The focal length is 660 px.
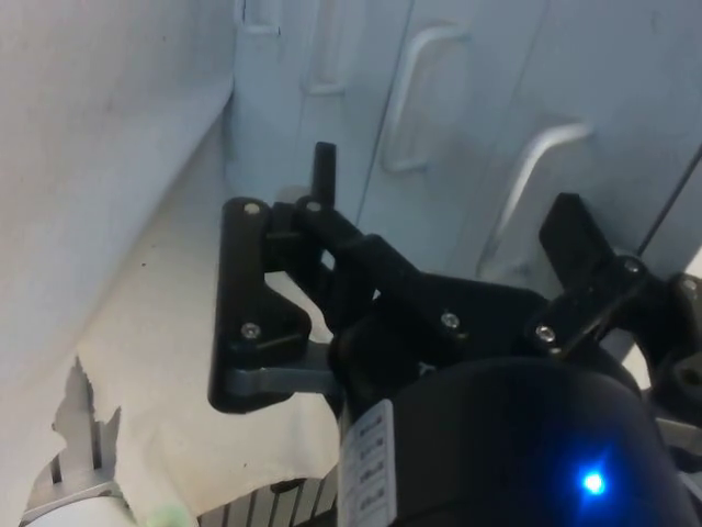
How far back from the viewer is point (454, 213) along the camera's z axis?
306 mm

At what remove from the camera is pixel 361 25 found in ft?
1.103

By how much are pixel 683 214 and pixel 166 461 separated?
2.149 feet

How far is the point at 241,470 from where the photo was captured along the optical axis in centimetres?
86.2

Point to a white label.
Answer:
(368, 468)

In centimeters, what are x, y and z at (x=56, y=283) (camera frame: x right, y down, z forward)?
(-22.4, 0.6, 50.9)

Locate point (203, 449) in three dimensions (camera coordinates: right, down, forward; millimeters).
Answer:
(-175, 203, 782)

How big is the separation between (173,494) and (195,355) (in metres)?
0.185

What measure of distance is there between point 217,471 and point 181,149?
48.7 cm

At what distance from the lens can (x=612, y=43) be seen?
8.48 inches

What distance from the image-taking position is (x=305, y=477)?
931 millimetres

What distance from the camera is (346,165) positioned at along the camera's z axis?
0.379m

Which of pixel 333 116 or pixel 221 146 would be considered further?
pixel 221 146

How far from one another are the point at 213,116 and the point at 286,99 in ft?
0.270

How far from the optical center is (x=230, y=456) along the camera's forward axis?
82.6 centimetres

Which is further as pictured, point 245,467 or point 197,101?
point 245,467

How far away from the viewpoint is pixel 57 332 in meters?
0.536
